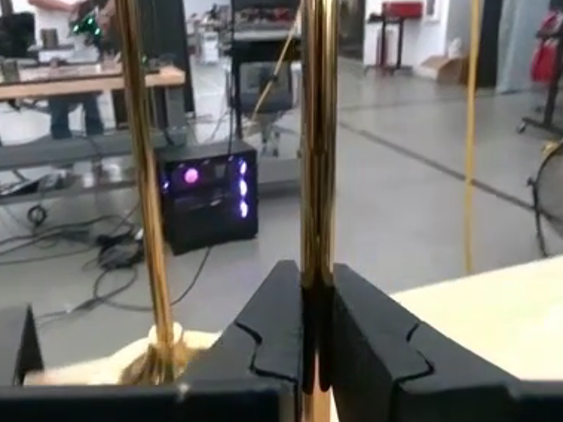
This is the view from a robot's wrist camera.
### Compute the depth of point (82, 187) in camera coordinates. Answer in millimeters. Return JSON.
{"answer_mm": 2627}

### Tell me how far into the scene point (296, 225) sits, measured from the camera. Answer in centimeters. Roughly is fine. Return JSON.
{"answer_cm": 280}

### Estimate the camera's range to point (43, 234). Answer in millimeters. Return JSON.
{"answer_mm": 2694}

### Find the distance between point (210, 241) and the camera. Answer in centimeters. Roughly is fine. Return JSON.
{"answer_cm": 255}

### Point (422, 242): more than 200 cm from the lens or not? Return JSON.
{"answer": true}

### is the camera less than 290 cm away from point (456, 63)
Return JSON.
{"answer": false}

